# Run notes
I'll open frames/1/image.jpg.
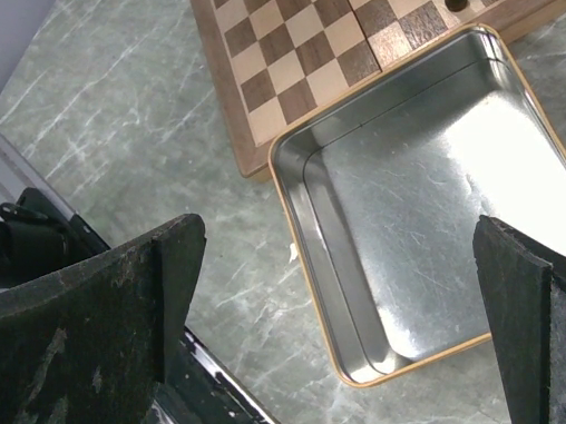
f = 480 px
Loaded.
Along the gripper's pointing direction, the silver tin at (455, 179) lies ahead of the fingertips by 13.6 centimetres.
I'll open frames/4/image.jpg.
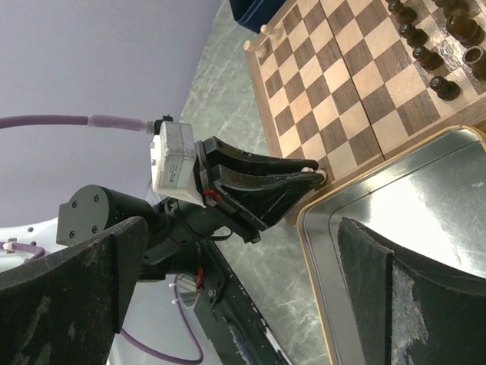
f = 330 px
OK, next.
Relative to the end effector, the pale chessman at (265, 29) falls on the right.
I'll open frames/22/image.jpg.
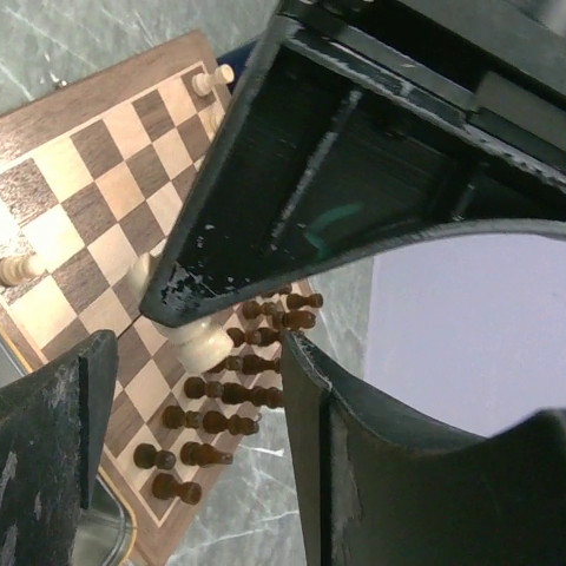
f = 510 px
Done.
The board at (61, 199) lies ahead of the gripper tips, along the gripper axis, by 14.7 centimetres.
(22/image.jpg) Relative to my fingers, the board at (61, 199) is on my left.
